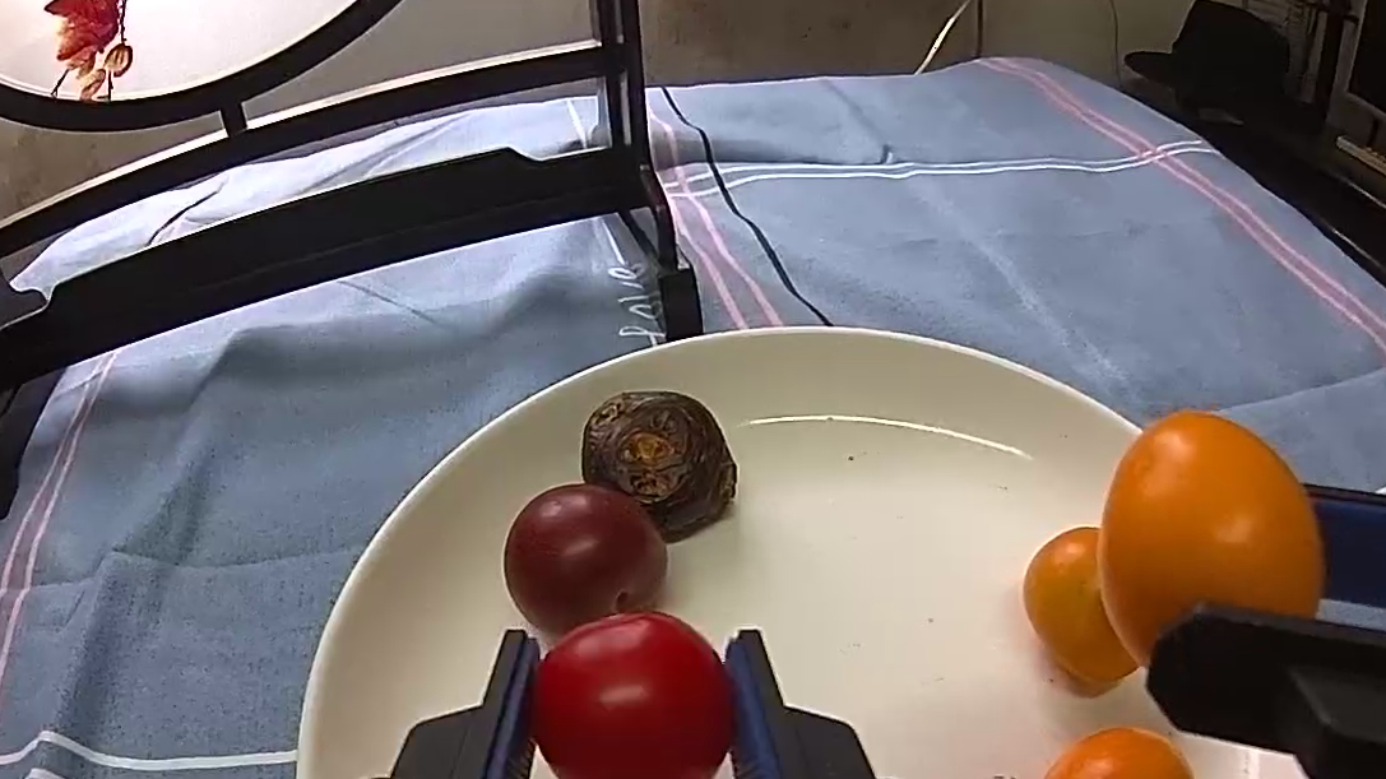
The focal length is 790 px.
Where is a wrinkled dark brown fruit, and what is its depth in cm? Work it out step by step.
Location: (650, 444)
Opposite edges: (597, 408), (730, 505)
Apparent size = sqrt((730 - 597)**2 + (505 - 408)**2) = 165 px
Actual size ~ 4.8 cm
Depth = focal length * actual size / apparent size = 790 * 4.8 / 165 = 23.0 cm
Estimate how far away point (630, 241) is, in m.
0.364
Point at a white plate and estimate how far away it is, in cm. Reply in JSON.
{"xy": [905, 472], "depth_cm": 24.1}
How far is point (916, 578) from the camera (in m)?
0.215
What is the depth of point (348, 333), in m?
0.345
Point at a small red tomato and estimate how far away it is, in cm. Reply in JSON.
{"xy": [629, 696], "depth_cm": 10.2}
